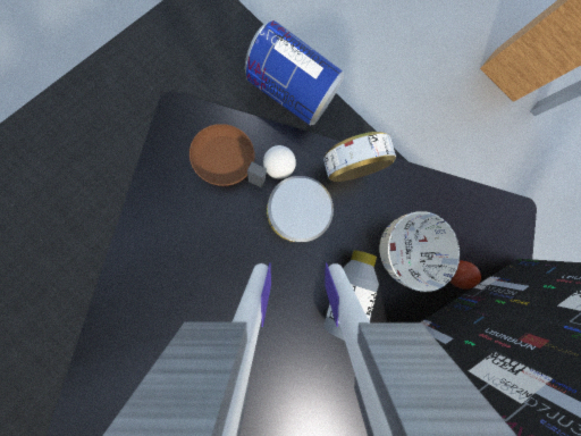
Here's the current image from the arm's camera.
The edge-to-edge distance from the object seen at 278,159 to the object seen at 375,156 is 37 mm.
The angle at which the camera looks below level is 80 deg.
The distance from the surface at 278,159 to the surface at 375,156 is 112 mm.
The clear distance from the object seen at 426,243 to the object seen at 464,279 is 22 mm.
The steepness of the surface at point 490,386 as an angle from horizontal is 90 deg.
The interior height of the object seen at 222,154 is 15 mm.
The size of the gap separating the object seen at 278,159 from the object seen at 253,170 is 5 mm.
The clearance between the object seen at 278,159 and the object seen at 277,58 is 45 mm.
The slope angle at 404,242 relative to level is 0 deg.
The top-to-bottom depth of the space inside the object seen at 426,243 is 46 mm.
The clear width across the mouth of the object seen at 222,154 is 79 mm.
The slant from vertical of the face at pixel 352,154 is 54 deg.
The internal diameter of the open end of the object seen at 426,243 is 97 mm.
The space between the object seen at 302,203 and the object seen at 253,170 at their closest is 17 mm.
